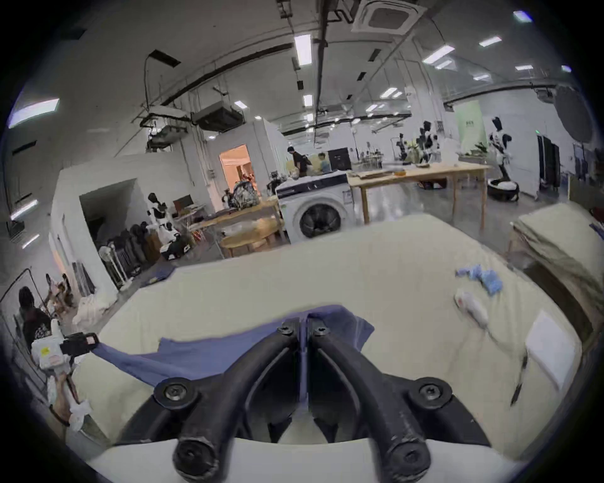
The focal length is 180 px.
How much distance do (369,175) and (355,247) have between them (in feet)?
3.48

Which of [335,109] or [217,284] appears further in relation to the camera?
[335,109]

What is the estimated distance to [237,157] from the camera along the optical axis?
6.10m

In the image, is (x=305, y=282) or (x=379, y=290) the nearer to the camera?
(x=379, y=290)

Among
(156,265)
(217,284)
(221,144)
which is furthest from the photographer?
(221,144)

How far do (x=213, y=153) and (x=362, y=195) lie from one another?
6.40 metres

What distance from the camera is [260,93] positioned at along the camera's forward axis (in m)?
6.25

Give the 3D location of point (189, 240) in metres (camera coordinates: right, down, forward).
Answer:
(-2.728, -0.037, 3.784)

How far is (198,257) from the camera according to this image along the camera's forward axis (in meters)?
3.09

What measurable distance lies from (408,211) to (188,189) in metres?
6.59

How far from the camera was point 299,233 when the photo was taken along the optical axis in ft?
5.08

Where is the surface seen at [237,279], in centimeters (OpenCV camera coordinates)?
(-30.9, 18.1, 80.4)

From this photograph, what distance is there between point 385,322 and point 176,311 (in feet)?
2.73

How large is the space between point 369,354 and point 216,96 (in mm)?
8865

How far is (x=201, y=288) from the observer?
0.80 meters

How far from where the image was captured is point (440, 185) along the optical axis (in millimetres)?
3078

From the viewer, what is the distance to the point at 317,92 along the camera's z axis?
5.13 m

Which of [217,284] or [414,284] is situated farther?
[217,284]

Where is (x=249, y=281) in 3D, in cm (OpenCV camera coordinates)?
(-23.5, 17.8, 76.7)

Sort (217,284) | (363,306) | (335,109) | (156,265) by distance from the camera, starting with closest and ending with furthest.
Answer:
1. (363,306)
2. (217,284)
3. (156,265)
4. (335,109)

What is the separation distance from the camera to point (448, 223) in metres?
1.81

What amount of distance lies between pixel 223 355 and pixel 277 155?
693.8cm

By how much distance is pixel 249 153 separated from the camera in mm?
5715
